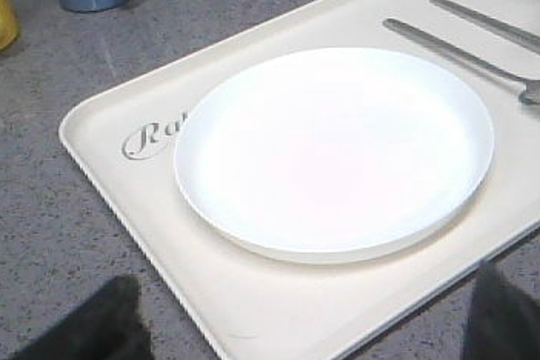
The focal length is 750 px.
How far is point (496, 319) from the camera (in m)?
0.103
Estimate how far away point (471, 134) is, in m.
0.436
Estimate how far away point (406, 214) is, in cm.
40.3
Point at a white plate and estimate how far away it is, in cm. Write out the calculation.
Pixel: (325, 154)
Edge pixels: (174, 155), (491, 155)
Size in pixels = 491 - 174 = 317 px
Actual size: about 18.0 cm
Depth = focal length * actual size / size in pixels = 750 * 18.0 / 317 = 42.6 cm
